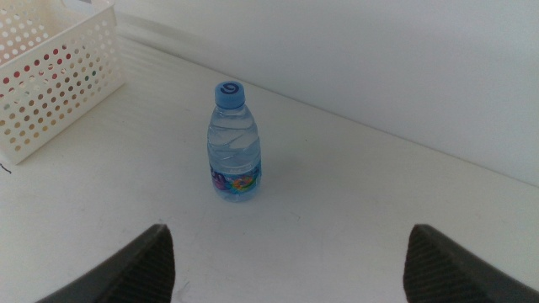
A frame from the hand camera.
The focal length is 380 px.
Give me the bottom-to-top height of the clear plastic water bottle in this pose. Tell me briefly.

The clear plastic water bottle stands 6.5 inches high.

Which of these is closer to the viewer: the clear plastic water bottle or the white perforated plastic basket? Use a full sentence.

From the camera's viewpoint, the closer of the clear plastic water bottle and the white perforated plastic basket is the clear plastic water bottle.

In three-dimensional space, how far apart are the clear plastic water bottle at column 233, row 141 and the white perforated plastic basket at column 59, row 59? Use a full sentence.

A straight line from the clear plastic water bottle at column 233, row 141 to the white perforated plastic basket at column 59, row 59 would be 11.7 inches long.

